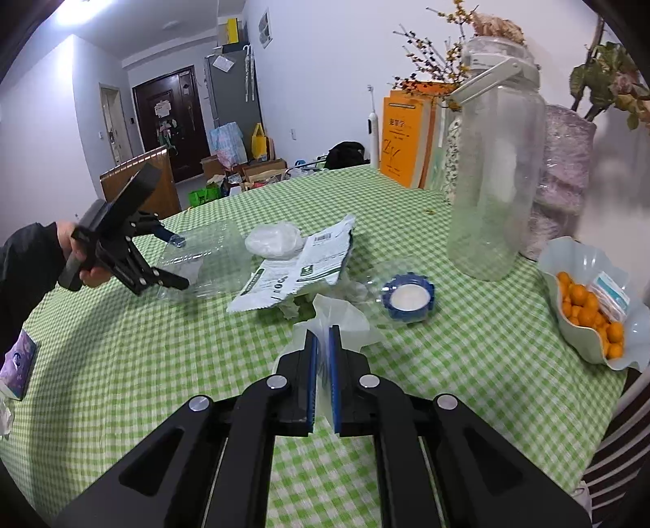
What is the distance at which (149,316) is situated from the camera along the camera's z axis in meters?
0.277

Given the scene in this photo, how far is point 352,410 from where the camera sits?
0.071 m

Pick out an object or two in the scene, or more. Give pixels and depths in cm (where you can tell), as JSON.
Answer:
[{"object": "tall clear jar", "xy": [493, 174]}, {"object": "clear plastic bag", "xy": [336, 320]}, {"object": "blue-rimmed lid", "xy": [408, 298], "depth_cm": 23.4}, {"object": "printed white packet", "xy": [300, 269], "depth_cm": 26.6}, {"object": "purple tissue pack", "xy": [20, 365]}, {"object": "clamshell container", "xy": [202, 260]}]

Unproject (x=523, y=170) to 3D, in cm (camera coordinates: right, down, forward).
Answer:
(20.9, -10.4, 18.5)

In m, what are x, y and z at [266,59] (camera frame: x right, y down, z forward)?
(-0.525, -1.911, 1.642)

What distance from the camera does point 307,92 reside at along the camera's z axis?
1174mm

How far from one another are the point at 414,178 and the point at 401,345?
419 millimetres

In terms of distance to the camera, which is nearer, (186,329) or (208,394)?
(208,394)

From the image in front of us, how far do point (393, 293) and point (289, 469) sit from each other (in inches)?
7.41

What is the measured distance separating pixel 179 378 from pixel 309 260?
0.191 meters

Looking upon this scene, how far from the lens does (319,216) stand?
0.443 m

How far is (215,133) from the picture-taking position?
2.123 meters

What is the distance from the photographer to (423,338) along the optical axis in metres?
0.224

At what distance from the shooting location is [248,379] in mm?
207

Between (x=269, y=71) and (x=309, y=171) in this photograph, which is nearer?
(x=309, y=171)

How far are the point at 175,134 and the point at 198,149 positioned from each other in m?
0.572

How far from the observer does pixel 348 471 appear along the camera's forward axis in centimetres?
13.7

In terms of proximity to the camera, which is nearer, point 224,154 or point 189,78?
point 224,154
